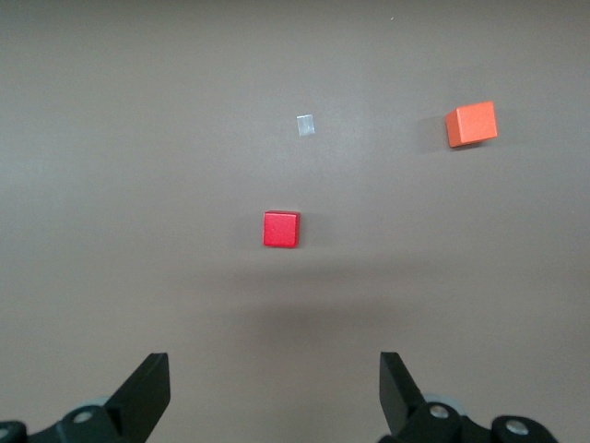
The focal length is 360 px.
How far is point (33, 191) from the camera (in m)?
0.59
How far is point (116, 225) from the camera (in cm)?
58.4
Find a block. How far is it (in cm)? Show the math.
Location: (472, 122)
Edge pixels: (468, 105), (474, 142)
Apparent span = √((474 - 468)² + (142 - 105)²) = 37 px
Actual span ≈ 5.1 cm
Distance from the camera = focal length × actual span / apparent span = 360 × 5.1 / 37 = 49.6 cm
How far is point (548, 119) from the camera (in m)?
0.52
